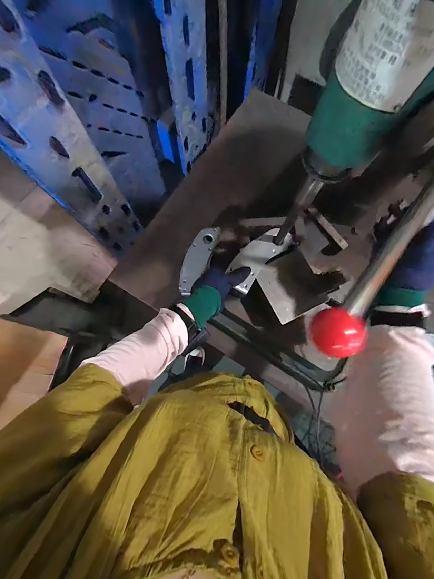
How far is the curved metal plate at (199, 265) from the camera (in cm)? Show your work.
Endpoints: (210, 227), (182, 296)
True size ≈ 18.7 cm
Size in pixels = √((210 − 182)² + (296 − 227)²) = 74 px
Focal length ≈ 240 px
Depth = focal length × true size ÷ size in pixels = 240 × 18.7 ÷ 74 = 60.6 cm
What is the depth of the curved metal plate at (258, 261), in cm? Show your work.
Endpoints: (289, 233), (236, 291)
True size ≈ 16.7 cm
Size in pixels = √((289 − 236)² + (291 − 233)²) = 79 px
Depth = focal length × true size ÷ size in pixels = 240 × 16.7 ÷ 79 = 50.7 cm
